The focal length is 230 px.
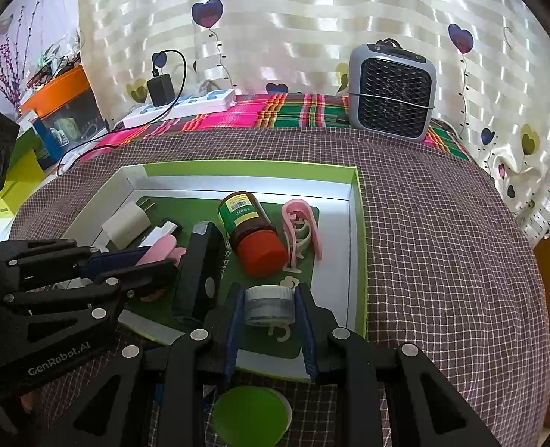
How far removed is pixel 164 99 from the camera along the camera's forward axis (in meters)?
0.385

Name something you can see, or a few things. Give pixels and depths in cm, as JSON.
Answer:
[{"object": "white power strip", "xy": [183, 107], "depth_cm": 37.7}, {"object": "green round lid", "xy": [250, 417], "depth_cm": 7.1}, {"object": "pink clip", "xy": [314, 235], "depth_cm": 15.2}, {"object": "red-capped brown bottle", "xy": [252, 230], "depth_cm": 13.6}, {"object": "small grey tape roll", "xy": [269, 305], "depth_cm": 11.0}, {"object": "grey fan heater", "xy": [392, 90], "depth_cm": 22.2}]

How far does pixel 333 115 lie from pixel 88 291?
0.385 meters

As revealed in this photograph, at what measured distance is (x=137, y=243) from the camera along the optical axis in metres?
0.174

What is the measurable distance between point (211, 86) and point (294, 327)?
499 mm

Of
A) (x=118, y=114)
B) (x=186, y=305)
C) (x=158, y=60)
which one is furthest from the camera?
(x=118, y=114)

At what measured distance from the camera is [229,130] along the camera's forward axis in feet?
0.999

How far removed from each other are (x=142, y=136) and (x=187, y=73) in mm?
197

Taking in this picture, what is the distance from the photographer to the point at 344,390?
5.1 cm

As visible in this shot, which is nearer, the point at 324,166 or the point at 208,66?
the point at 324,166

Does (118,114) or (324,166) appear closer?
(324,166)

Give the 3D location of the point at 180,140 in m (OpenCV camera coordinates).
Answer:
(-0.135, -0.121, 0.297)

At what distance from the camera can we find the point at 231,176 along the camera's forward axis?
19.5cm

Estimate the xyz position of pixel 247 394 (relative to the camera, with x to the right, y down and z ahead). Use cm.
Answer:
(-1.1, 7.3, 7.9)

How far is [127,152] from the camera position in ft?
0.943

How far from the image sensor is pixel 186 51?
36.8 cm

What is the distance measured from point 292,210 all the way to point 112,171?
28.4 cm

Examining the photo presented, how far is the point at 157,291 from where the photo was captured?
0.127m
